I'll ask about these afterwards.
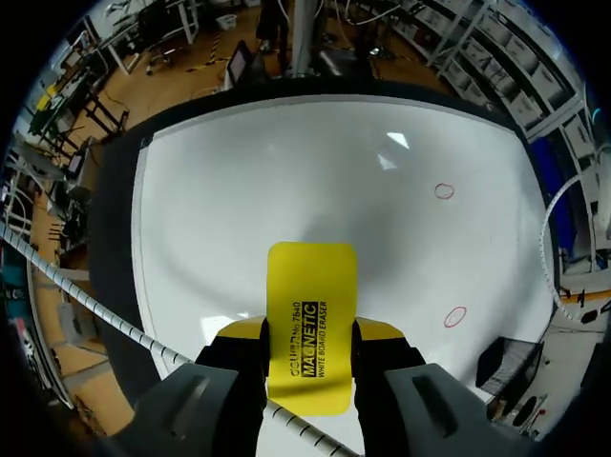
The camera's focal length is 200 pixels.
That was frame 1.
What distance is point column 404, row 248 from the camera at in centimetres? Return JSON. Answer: {"result_cm": 19.3}
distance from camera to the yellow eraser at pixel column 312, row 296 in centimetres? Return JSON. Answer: {"result_cm": 9.3}
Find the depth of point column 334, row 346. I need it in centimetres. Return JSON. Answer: {"result_cm": 8.7}
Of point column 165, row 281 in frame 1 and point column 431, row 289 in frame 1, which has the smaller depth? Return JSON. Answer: {"result": "point column 165, row 281 in frame 1"}
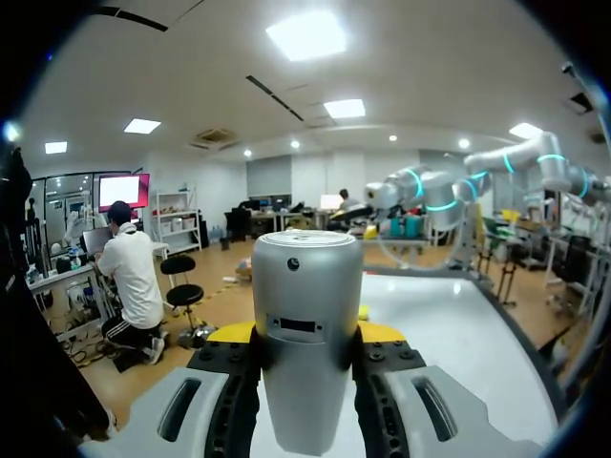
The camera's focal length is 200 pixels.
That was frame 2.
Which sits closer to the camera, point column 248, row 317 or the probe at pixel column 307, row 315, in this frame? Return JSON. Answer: {"result": "probe at pixel column 307, row 315"}
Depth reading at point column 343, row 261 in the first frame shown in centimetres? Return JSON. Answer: {"result_cm": 9.9}
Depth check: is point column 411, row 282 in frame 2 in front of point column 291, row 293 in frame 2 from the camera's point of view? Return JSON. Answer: {"result": false}
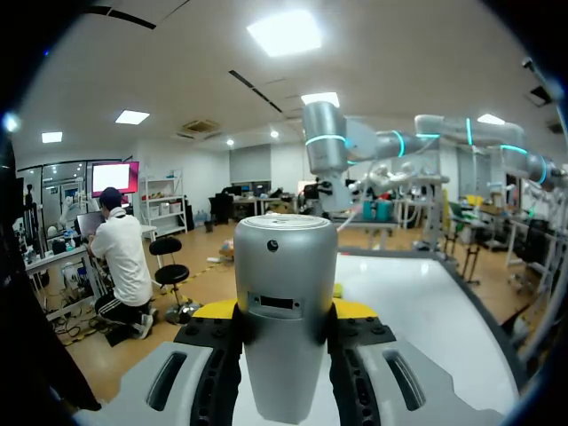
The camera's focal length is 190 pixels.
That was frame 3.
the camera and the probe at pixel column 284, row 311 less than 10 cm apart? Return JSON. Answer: {"result": true}
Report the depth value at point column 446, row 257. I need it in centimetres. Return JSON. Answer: {"result_cm": 152.9}
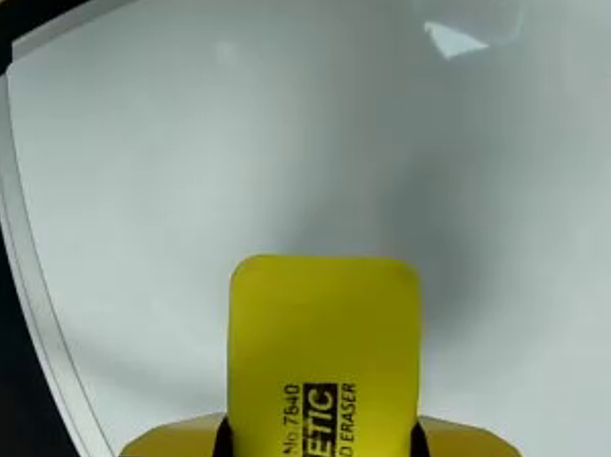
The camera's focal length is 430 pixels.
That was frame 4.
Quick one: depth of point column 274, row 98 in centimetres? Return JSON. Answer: {"result_cm": 19.6}
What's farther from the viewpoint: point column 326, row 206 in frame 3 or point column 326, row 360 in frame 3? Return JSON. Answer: {"result": "point column 326, row 206 in frame 3"}
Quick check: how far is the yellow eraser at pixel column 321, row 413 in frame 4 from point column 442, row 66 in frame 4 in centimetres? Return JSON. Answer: {"result_cm": 18.2}
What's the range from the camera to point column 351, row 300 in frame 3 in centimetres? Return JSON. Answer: {"result_cm": 42.7}
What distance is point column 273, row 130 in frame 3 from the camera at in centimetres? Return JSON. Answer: {"result_cm": 433.4}
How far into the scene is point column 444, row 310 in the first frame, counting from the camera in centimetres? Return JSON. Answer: {"result_cm": 18.4}
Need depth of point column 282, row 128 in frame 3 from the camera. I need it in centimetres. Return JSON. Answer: {"result_cm": 421.3}
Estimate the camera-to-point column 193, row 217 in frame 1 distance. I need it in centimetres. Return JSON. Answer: {"result_cm": 17.8}
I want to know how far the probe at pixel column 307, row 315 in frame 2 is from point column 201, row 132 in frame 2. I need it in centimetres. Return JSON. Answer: {"result_cm": 444.7}
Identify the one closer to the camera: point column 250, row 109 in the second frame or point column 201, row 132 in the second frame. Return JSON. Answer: {"result": "point column 250, row 109 in the second frame"}
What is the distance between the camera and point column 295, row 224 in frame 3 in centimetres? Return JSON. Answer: {"result_cm": 8.0}
